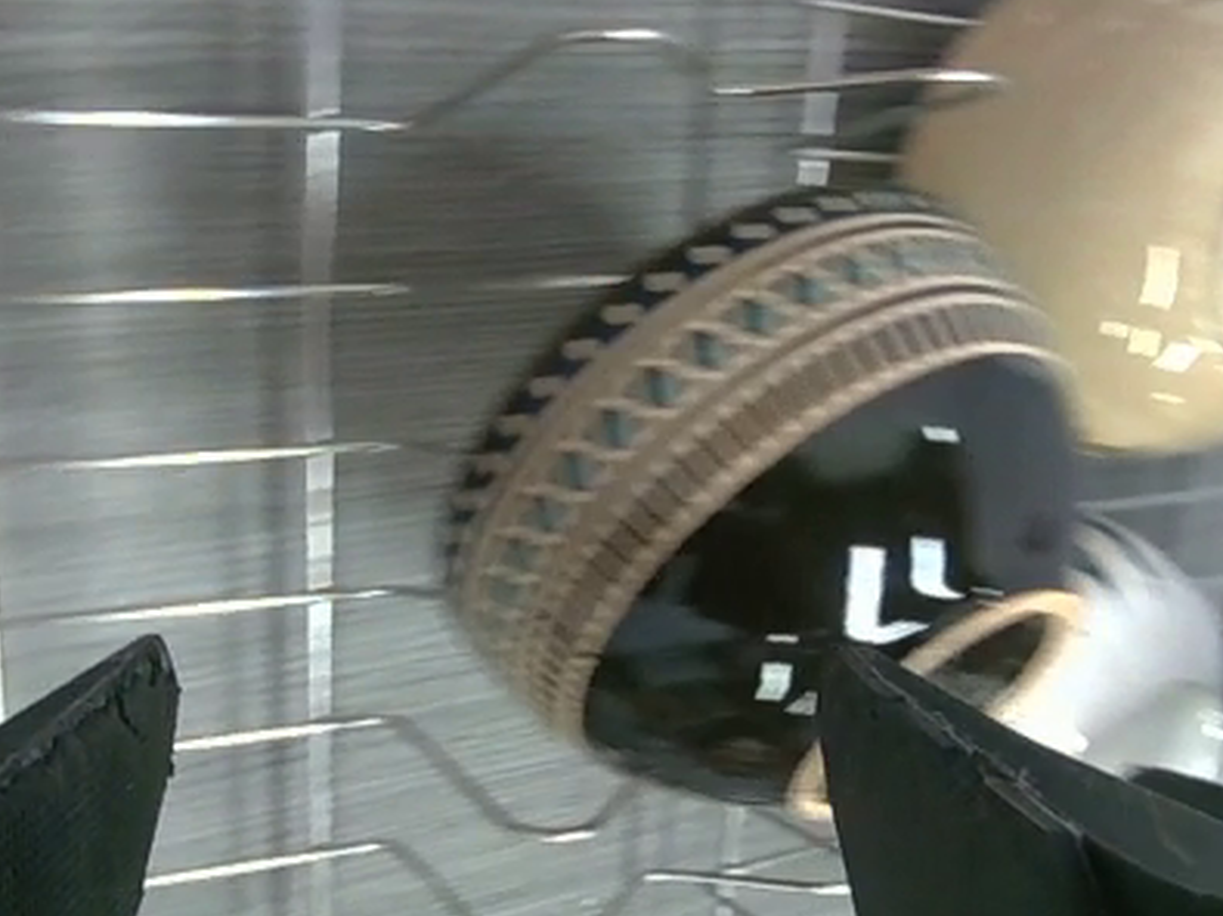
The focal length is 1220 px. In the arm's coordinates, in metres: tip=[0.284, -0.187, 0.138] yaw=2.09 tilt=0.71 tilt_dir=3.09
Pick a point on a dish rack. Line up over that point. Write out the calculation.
Dish rack: pixel (791, 44)
Spot straight below the gripper: (265, 436)
Gap right in the picture: about 0.127 m
Gap up in the picture: about 0.081 m
Picture right, in the arm's axes = (cos(yaw), sin(yaw)) = (cos(2.09), sin(2.09)) = (-0.496, 0.868)
Picture up, in the arm's axes = (-sin(yaw), cos(yaw)) = (-0.868, -0.496)
Move = gap right * picture right + gap up * picture up = 0.127 * (-0.496, 0.868) + 0.081 * (-0.868, -0.496) = (-0.133, 0.070) m
Target = tip + move = (0.284, -0.187) + (-0.133, 0.070) = (0.151, -0.117) m
Distance to move = sqrt((-0.133)^2 + 0.070^2) = 0.150 m
Already lined up (within 0.02 m)? 0.150 >= 0.02, so no
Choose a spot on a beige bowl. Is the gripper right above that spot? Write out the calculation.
Beige bowl: pixel (1196, 168)
Spot straight below the gripper: (265, 436)
Gap right in the picture: about 0.155 m
Gap up in the picture: about 0.055 m
Picture right, in the arm's axes = (cos(yaw), sin(yaw)) = (cos(2.09), sin(2.09)) = (-0.496, 0.868)
Picture up, in the arm's axes = (-sin(yaw), cos(yaw)) = (-0.868, -0.496)
Move = gap right * picture right + gap up * picture up = 0.155 * (-0.496, 0.868) + 0.055 * (-0.868, -0.496) = (-0.125, 0.107) m
Target = tip + move = (0.284, -0.187) + (-0.125, 0.107) = (0.159, -0.080) m
Distance to move = sqrt((-0.125)^2 + 0.107^2) = 0.165 m
Lined up (within 0.02 m)? 0.165 >= 0.02, so no
